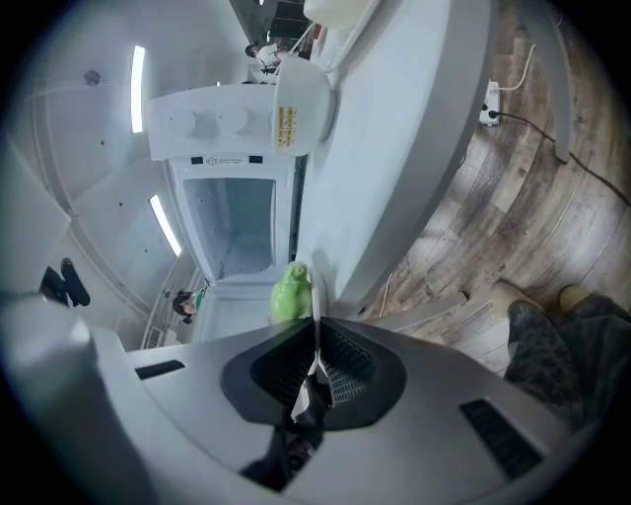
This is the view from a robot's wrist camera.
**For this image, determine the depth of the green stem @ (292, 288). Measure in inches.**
about 4.3 in

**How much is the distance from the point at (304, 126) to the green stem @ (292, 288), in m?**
about 0.121 m

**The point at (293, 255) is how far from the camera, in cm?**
about 38.5 cm

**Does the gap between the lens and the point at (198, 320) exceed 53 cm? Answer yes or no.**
no

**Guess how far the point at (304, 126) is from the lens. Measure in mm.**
about 91 mm

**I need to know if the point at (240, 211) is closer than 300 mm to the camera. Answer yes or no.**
no

